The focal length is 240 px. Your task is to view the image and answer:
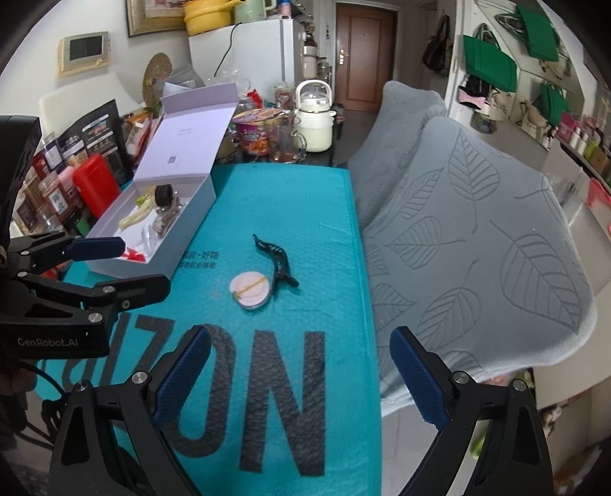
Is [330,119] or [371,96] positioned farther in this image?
[371,96]

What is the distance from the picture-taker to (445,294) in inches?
11.49

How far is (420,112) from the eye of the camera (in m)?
0.521

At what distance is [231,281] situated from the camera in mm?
319

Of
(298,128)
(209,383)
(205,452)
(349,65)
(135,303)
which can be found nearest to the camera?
(135,303)

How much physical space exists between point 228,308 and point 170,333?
9.0cm

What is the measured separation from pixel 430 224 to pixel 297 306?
26.0 cm

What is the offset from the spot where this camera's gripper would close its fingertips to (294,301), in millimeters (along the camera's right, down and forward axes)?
(-9, 16, 170)

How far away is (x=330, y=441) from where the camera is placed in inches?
7.24

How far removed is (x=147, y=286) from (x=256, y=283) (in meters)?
0.188

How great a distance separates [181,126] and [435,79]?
7.134ft

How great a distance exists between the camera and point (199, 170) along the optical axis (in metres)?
0.405

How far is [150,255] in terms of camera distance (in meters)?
0.349

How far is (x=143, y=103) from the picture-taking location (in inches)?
20.88

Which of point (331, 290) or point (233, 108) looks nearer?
point (331, 290)

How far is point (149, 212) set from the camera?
1.390 feet

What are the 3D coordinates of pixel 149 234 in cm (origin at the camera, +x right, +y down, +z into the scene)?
(-28.6, -4.9, 37.8)

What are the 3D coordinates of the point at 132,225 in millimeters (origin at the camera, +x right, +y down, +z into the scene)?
(-355, -74, 403)

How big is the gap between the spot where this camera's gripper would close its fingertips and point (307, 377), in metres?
0.141

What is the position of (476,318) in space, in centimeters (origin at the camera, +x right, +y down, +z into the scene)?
(22.1, 7.3, 23.0)

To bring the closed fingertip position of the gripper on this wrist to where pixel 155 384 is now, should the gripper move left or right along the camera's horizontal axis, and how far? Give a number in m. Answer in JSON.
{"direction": "left", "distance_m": 0.052}

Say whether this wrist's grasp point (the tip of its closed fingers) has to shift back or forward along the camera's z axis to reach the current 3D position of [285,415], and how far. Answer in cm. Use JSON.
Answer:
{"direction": "forward", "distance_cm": 7.8}

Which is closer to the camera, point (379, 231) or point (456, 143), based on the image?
point (456, 143)

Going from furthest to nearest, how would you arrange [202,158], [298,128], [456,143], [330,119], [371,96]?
[371,96]
[330,119]
[298,128]
[202,158]
[456,143]

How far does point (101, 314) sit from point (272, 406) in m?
0.200

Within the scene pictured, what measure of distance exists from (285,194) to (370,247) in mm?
216

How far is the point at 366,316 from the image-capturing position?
276 millimetres
